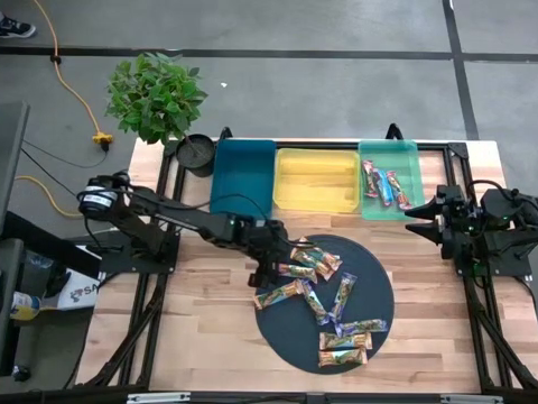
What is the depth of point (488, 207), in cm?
68.3
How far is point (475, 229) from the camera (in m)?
0.762
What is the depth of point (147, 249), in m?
0.891
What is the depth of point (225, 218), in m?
0.776
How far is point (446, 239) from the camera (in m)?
0.715
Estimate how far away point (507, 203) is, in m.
0.677
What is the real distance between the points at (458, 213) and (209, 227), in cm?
51.6
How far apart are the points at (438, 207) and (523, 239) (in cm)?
25.7
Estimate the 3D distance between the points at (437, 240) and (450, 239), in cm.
5.6
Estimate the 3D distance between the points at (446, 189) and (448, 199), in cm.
3.2
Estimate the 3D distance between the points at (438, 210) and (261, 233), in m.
0.407
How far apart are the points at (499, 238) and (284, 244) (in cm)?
53.8
